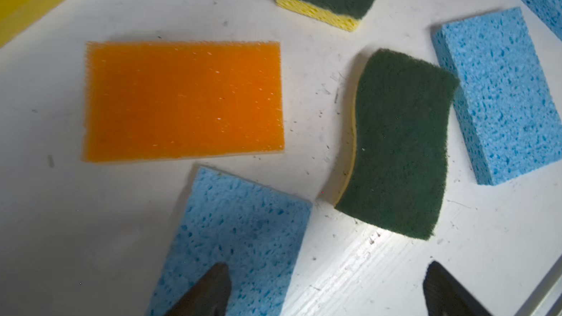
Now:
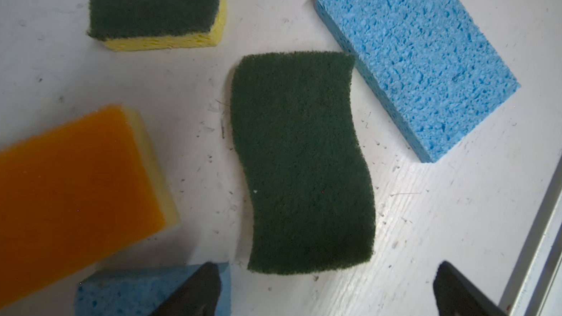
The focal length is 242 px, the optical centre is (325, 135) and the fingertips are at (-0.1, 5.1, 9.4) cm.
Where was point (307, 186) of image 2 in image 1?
[403, 161]
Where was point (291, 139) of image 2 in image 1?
[401, 121]
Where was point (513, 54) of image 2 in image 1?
out of view
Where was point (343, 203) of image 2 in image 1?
[424, 186]
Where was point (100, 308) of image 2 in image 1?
[213, 193]
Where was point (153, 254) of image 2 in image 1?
[254, 170]
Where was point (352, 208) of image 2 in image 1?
[429, 192]
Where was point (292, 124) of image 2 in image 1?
[404, 110]
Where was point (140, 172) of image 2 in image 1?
[278, 101]
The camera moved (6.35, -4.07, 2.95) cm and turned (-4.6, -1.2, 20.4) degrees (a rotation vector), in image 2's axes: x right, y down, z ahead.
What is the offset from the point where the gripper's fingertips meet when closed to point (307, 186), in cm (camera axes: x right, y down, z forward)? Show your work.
Match in image 1: (403, 161)
Lens distortion: small
With the camera's turn undone = (403, 161) rotated by (4.6, 1.2, -20.4) degrees = (409, 112)
Disparity in x = 409 - 307 = 102 px
Pixels from centre = 409 - 325 = 84 px
Depth = (focal length · move right - pixels from centre · move ahead) / disparity = (242 · 6.35 - 84 · 2.95) / 102 = (1536.7 - 247.8) / 102 = 1288.9 / 102 = 12.6 cm
Right of the camera ≈ -0.9 cm
Down from the camera ≈ 2.5 cm
Offset = (right, down, depth) - fingertips = (-0.9, 2.5, 12.6) - (-0.1, 5.1, 9.4) = (-0.8, -2.6, 3.2) cm
Between the fingers? no
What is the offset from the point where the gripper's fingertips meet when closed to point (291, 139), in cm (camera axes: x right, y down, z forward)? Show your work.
Match in image 1: (401, 121)
Lens distortion: small
With the camera's turn undone = (401, 121) rotated by (4.6, 1.2, -20.4) degrees = (394, 75)
Disparity in x = 394 - 291 = 103 px
Pixels from centre = 394 - 325 = 69 px
Depth = (focal length · move right - pixels from centre · move ahead) / disparity = (242 · 6.35 - 69 · 2.95) / 103 = (1536.7 - 203.55) / 103 = 1333.15 / 103 = 12.9 cm
Right of the camera = (x - centre x) · depth / focal length = (291 - 325) · 12.9 / 242 = -1.8 cm
Down from the camera = (y - centre y) · depth / focal length = (139 - 135) · 12.9 / 242 = 0.2 cm
Offset = (right, down, depth) - fingertips = (-1.8, 0.2, 12.9) - (-0.1, 5.1, 9.4) = (-1.7, -4.9, 3.5) cm
Between the fingers? no
